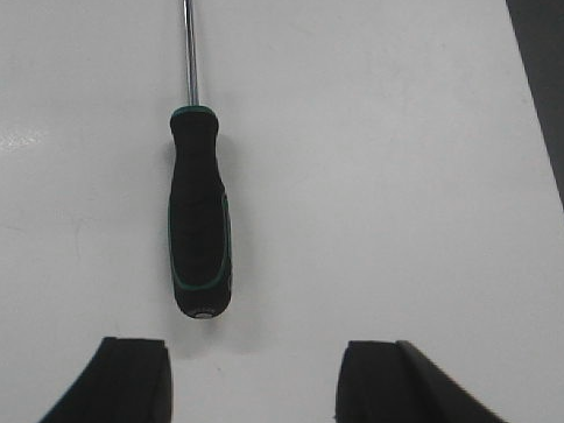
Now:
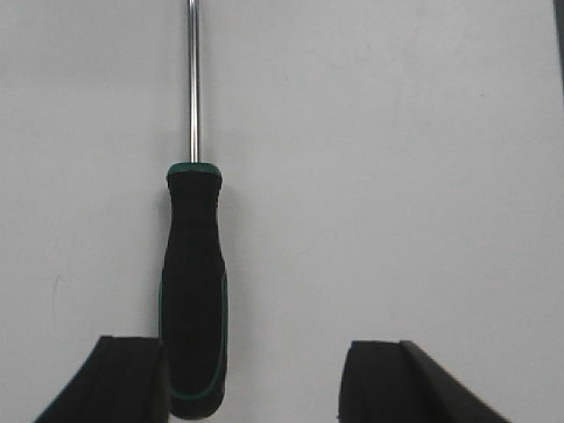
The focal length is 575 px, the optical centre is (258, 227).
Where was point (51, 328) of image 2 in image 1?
[73, 260]
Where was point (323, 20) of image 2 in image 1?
[296, 1]
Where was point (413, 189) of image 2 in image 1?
[389, 123]
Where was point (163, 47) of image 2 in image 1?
[163, 32]
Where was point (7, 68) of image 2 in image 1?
[34, 58]
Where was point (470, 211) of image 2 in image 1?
[442, 136]
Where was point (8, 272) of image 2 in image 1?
[35, 216]
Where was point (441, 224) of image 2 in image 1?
[417, 149]
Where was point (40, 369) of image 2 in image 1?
[63, 297]
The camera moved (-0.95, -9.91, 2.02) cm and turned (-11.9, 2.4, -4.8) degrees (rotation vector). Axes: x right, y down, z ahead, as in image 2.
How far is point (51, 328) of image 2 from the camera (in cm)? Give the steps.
Match in image 1: (73, 260)
Lens distortion: small
With the camera's turn undone = (73, 260) rotated by (11.9, -2.4, 4.8) degrees = (46, 122)
Parallax in y = 122 - 328 = -206 px
Pixels from centre = 122 - 227 = -105 px
Depth = (focal length * move down - pixels from centre * move ahead) / parallax = (575 * (-9.91) - (-105) * 2.02) / (-206) = (-5698.25 - (-212.1)) / (-206) = -5486.15 / (-206) = 26.6 cm
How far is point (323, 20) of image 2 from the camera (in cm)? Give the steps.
Match in image 1: (296, 1)
Lens distortion: small
With the camera's turn undone = (296, 1) rotated by (11.9, -2.4, 4.8) degrees = (301, -147)
Parallax in y = -147 - 20 = -167 px
Pixels from centre = -147 - 227 = -374 px
Depth = (focal length * move down - pixels from centre * move ahead) / parallax = (575 * (-9.91) - (-374) * 2.02) / (-167) = (-5698.25 - (-755.48)) / (-167) = -4942.77 / (-167) = 29.6 cm
